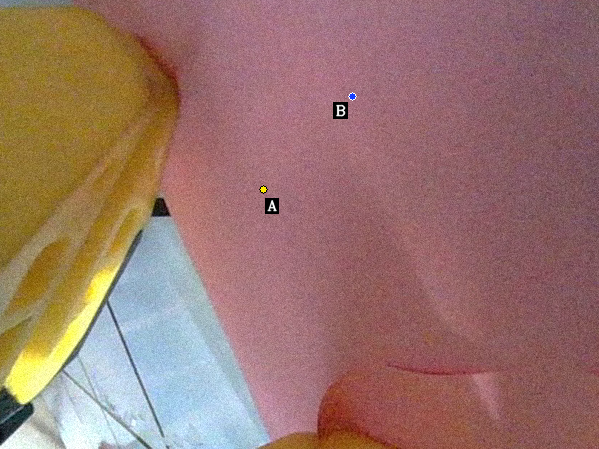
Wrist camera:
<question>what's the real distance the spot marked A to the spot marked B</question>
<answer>1.0 in</answer>
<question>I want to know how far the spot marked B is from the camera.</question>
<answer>2.4 in</answer>
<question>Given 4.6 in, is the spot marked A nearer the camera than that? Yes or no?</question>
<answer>yes</answer>
